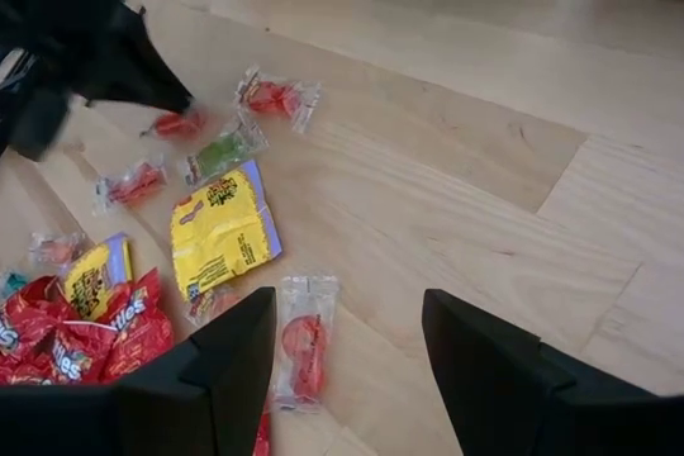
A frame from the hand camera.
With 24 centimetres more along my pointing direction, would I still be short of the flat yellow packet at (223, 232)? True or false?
False.
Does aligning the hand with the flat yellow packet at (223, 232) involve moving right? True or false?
False.
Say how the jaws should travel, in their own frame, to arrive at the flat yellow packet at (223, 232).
7.0 centimetres to the left, 4.1 centimetres down, 16.0 centimetres forward.
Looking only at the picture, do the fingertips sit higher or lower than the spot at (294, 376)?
Higher.
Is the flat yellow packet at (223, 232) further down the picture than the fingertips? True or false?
False.
